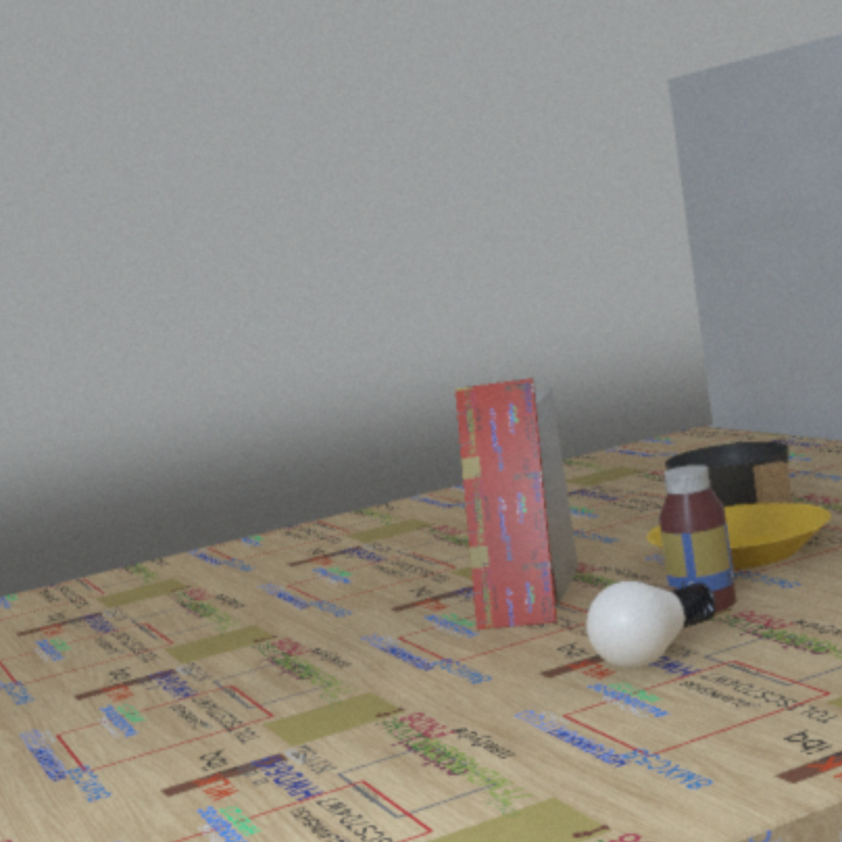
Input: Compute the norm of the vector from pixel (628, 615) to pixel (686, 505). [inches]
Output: 5.4
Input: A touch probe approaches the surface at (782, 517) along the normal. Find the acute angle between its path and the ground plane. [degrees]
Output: 53
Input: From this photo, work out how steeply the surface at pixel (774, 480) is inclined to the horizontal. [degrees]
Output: 90
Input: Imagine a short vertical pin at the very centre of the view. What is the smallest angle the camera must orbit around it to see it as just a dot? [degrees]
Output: 82
